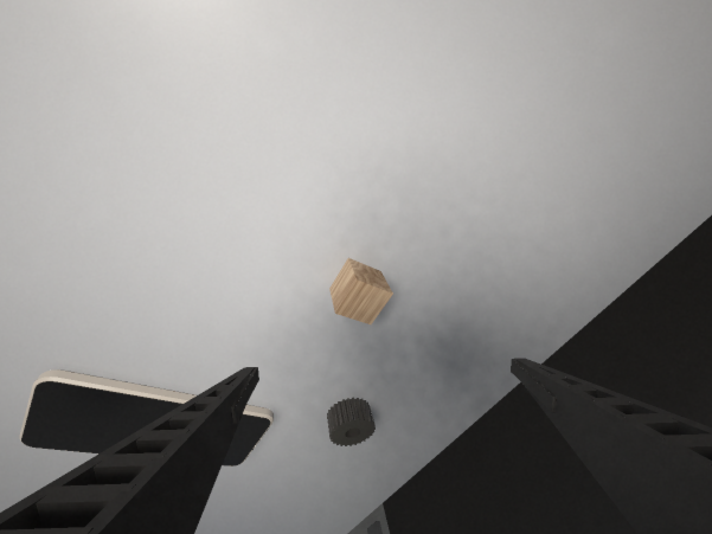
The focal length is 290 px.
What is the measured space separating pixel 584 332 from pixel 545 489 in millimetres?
237

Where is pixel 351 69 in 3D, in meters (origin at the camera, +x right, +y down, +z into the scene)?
(-0.002, -0.088, 0.129)

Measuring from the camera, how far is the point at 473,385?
279 mm

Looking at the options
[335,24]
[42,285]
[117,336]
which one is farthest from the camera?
[117,336]

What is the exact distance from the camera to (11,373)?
171 mm

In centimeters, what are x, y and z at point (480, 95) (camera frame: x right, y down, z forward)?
(6.2, -8.6, 14.6)

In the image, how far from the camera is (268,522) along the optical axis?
1.104 feet

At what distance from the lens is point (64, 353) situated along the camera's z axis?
171mm

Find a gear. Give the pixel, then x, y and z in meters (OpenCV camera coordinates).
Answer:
(350,418), at (-0.005, 0.122, 0.236)

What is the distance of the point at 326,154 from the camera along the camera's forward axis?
14.5cm

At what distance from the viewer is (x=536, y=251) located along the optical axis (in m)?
0.208

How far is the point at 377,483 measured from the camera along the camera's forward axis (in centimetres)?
34.2

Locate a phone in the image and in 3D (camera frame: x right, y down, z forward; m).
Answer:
(114,415), at (-0.161, 0.099, 0.193)

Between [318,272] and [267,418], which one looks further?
[267,418]

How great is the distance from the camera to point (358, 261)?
181mm

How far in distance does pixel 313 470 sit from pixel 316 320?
198 mm

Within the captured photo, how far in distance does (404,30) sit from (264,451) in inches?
12.61

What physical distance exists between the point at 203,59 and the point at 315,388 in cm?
21.9

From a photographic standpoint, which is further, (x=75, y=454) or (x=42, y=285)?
(x=75, y=454)

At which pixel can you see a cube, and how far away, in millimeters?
(359, 291), 162 millimeters
